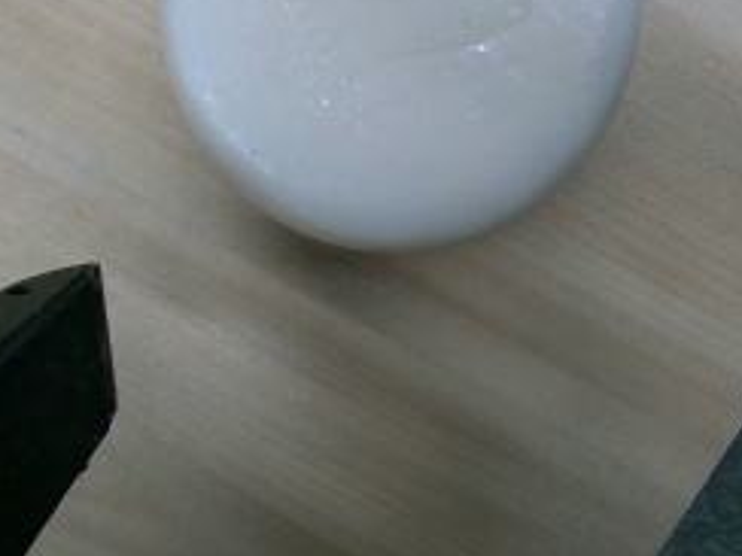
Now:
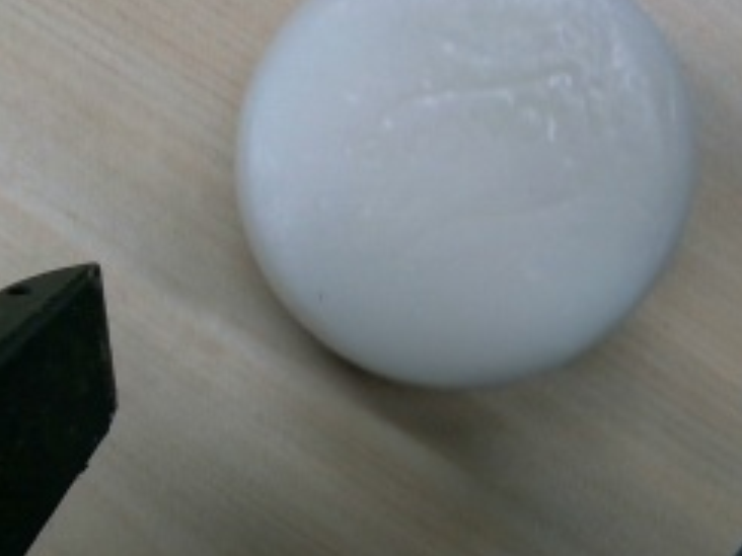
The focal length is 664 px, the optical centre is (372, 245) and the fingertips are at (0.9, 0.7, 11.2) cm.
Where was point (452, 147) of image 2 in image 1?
out of view
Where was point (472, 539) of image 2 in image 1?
[470, 448]
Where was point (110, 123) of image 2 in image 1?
[51, 32]
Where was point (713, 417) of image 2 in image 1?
[678, 284]
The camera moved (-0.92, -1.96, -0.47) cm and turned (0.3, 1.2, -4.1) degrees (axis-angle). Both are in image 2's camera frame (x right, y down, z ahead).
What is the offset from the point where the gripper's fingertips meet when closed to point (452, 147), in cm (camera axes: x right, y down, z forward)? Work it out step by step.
In image 1: out of view, so can't triangulate
Depth by eye ~ 8.8 cm
Right of the camera = (x - centre x) * depth / focal length = (452 - 372) * 8.8 / 664 = 1.1 cm
Down from the camera = (y - centre y) * depth / focal length = (147 - 245) * 8.8 / 664 = -1.3 cm
Offset = (right, down, depth) - fingertips = (1.1, -1.3, 8.8) - (0.9, 0.7, 11.2) = (0.2, -2.0, -2.4) cm
Between the fingers? no
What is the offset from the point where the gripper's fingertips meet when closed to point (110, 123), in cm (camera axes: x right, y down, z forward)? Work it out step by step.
In image 1: (51, 32)
Lens distortion: small
Corrected for the turn = (51, 32) rotated by (-0.3, -1.2, 4.1) degrees = (50, 11)
Parallax in y = 11 - 123 = -112 px
Pixels from centre = 11 - 245 = -234 px
Depth = (focal length * move down - pixels from centre * move ahead) / parallax = (664 * (-1.96) - (-234) * (-0.47)) / (-112) = (-1301.44 - 109.98) / (-112) = -1411.42 / (-112) = 12.6 cm
Right of the camera = (x - centre x) * depth / focal length = (110 - 372) * 12.6 / 664 = -5.0 cm
Down from the camera = (y - centre y) * depth / focal length = (123 - 245) * 12.6 / 664 = -2.3 cm
Offset = (right, down, depth) - fingertips = (-5.0, -2.3, 12.6) - (0.9, 0.7, 11.2) = (-5.9, -3.0, 1.4) cm
Between the fingers? no
